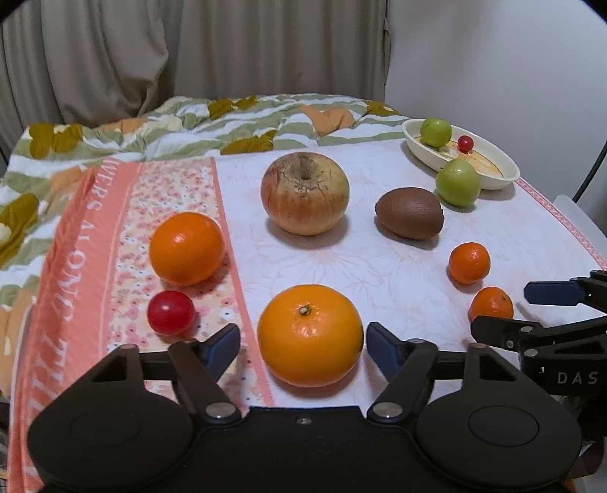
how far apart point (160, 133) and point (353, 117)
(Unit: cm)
68.8 centimetres
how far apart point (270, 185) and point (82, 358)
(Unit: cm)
19.8 centimetres
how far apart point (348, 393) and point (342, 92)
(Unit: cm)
165.0 centimetres
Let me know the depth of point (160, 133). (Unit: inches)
29.7 inches
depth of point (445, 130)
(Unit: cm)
36.8 centimetres
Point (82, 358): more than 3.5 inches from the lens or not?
yes
